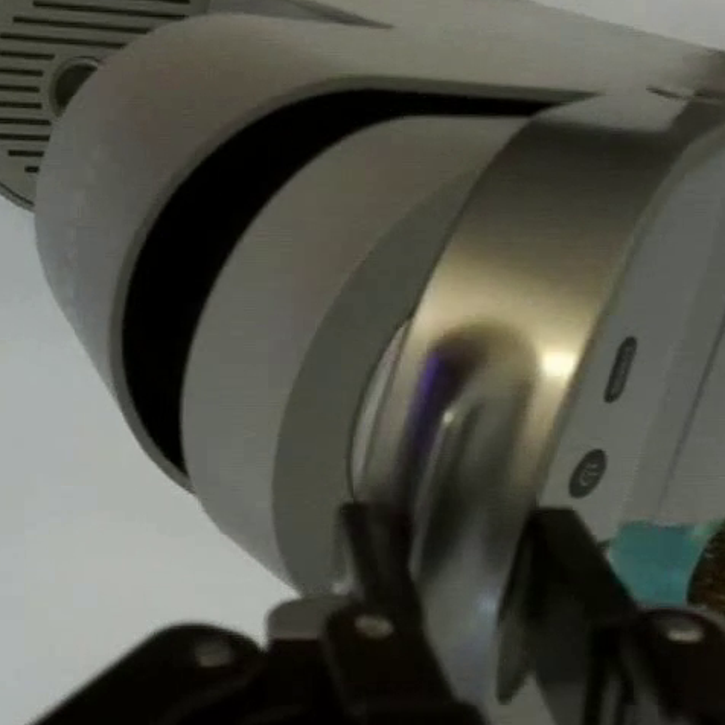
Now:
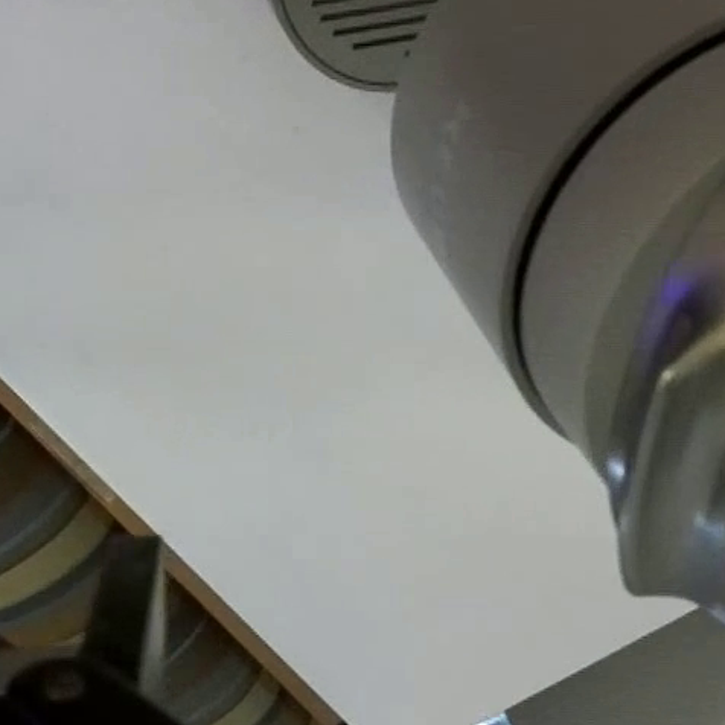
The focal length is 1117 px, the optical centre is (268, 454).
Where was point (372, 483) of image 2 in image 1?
[14, 621]
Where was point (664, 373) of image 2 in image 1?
moved
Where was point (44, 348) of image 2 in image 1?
out of view
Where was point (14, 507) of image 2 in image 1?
out of view
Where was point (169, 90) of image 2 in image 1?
out of view
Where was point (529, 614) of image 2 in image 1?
out of view
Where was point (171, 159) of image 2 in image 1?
out of view
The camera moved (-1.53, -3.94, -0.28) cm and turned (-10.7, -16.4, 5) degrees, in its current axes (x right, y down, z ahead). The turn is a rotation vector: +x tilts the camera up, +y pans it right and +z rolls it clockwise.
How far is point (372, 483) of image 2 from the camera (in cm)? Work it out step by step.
Match in image 1: (14, 621)
Lens distortion: small
With the camera's turn undone = (14, 621) rotated by (10.7, 16.4, -5) degrees = (345, 416)
Parallax in y = 416 - 483 = -67 px
Pixels from centre = 416 - 454 = -38 px
Depth = (focal length * move down - pixels from centre * move ahead) / parallax = (1117 * (-3.94) - (-38) * (-0.28)) / (-67) = (-4400.98 - 10.64) / (-67) = -4411.62 / (-67) = 65.8 cm
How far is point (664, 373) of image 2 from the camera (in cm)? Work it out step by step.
Match in image 1: it moved, so can't triangulate
Depth by eye ≈ 17.7 cm
